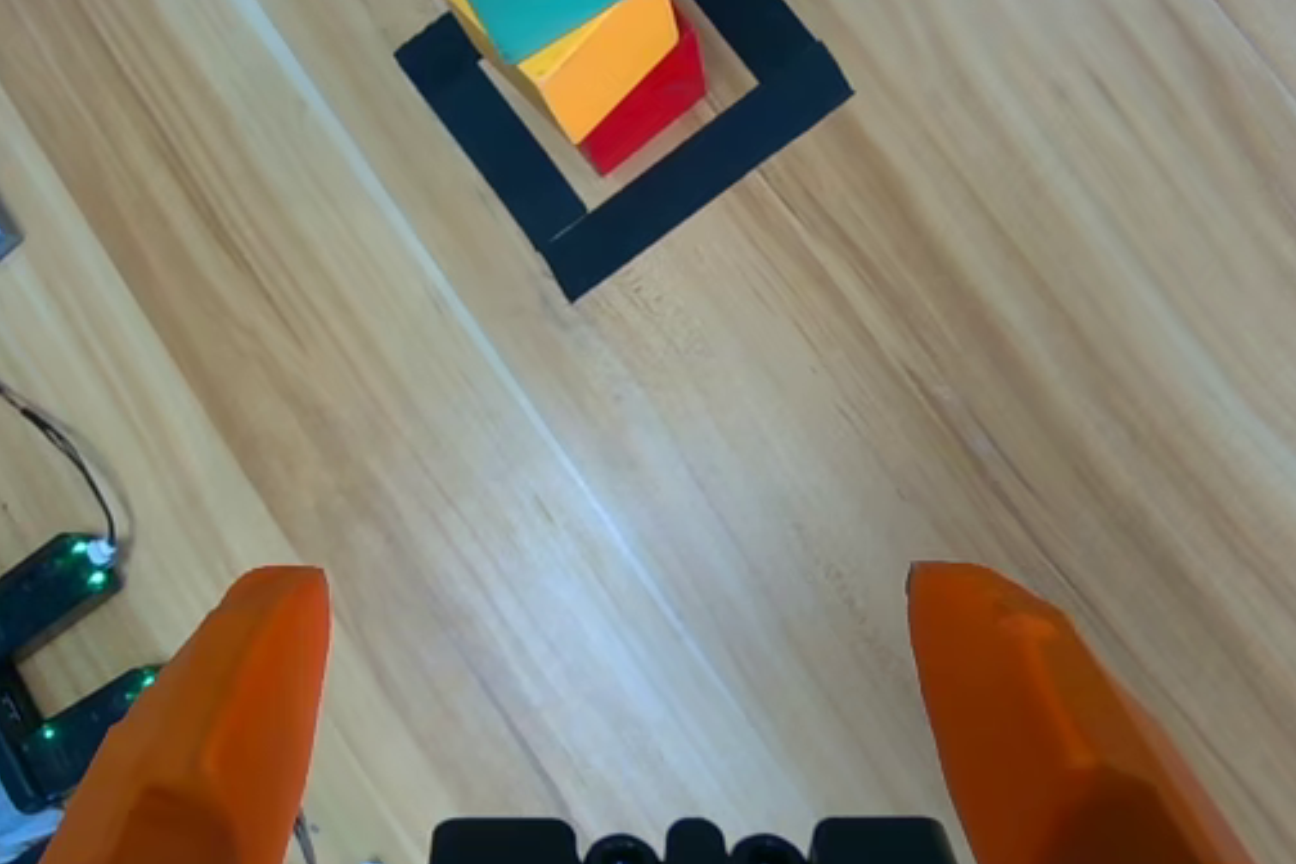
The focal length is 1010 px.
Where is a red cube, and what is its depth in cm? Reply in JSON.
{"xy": [675, 83], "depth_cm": 27.8}
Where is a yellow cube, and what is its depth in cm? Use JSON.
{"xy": [595, 65], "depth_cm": 23.9}
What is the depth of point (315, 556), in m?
0.326
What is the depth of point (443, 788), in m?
0.317
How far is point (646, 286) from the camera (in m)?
0.303
